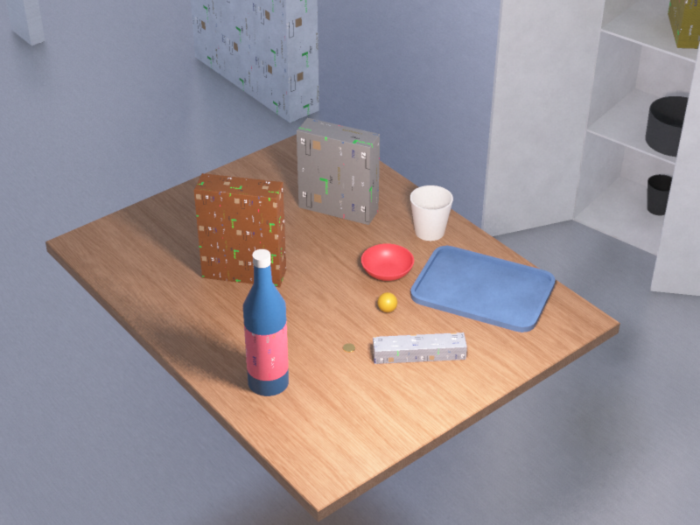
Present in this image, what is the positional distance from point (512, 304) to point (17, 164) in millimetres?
2084

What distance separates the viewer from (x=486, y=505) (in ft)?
9.402

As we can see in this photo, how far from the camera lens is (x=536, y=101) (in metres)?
3.408

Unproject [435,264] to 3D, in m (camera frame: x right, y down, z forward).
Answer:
(0.177, 0.005, 2.559)

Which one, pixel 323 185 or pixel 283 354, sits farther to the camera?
pixel 323 185

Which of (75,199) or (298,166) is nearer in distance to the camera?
(298,166)

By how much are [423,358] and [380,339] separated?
8.8 cm

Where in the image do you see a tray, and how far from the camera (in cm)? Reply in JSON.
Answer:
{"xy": [483, 288], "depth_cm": 250.0}

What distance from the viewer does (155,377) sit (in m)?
3.196

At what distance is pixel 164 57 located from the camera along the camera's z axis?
4.501 meters

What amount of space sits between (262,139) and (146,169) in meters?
0.401

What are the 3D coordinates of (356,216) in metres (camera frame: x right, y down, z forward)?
(0.014, -0.099, 2.669)

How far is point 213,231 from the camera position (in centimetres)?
244.6

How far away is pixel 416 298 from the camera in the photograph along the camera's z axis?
2.461 m

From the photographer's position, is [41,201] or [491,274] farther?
[41,201]

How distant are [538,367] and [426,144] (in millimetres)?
1828

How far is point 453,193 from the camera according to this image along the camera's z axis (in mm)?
3836

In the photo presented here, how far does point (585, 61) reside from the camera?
11.089ft

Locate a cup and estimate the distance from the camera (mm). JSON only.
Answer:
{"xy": [430, 211], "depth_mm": 2562}
